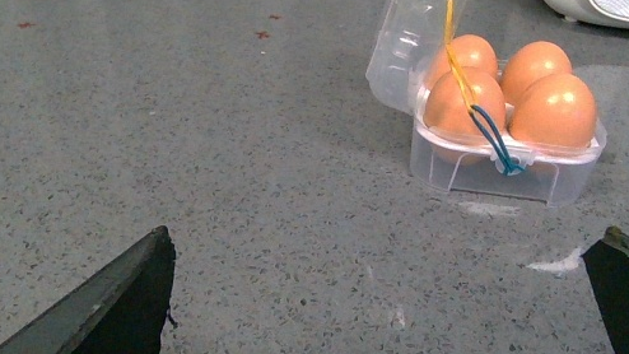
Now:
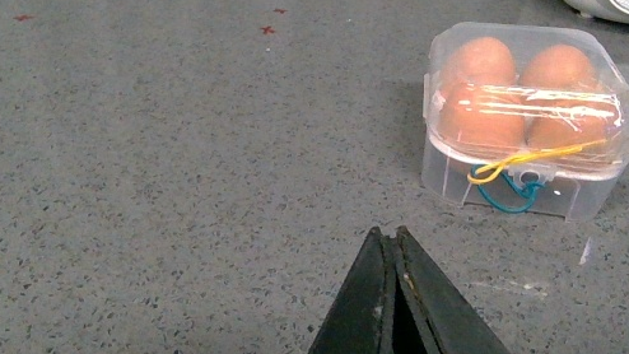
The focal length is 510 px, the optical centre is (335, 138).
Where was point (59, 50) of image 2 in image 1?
[61, 54]
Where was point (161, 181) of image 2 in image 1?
[160, 172]
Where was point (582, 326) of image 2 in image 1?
[561, 298]
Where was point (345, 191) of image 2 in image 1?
[337, 180]
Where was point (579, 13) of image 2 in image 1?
[564, 17]
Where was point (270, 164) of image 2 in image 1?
[265, 156]
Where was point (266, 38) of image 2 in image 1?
[261, 42]
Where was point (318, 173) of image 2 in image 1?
[311, 164]
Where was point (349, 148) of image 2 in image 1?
[341, 141]
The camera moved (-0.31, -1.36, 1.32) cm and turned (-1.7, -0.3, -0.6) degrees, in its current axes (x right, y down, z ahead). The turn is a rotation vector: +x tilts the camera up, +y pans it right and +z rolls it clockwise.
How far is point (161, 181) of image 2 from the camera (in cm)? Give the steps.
In image 1: (160, 172)
Lens distortion: small
Corrected for the turn = (160, 172) rotated by (1.7, 0.3, 0.6) degrees = (163, 155)
Parallax in y = 155 - 181 = -26 px
Pixels from centre = 155 - 138 = 17 px
Depth = (focal length × move down - pixels from centre × move ahead) / parallax = (510 × (-1.36) - 17 × 1.32) / (-26) = (-693.6 - 22.44) / (-26) = -716.04 / (-26) = 27.5 cm
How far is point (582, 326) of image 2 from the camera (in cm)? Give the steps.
In image 1: (561, 298)
Lens distortion: small
Corrected for the turn = (561, 298) rotated by (1.7, 0.3, 0.6) degrees = (561, 284)
Parallax in y = 284 - 326 = -42 px
Pixels from centre = 284 - 138 = 146 px
Depth = (focal length × move down - pixels from centre × move ahead) / parallax = (510 × (-1.36) - 146 × 1.32) / (-42) = (-693.6 - 192.72) / (-42) = -886.32 / (-42) = 21.1 cm
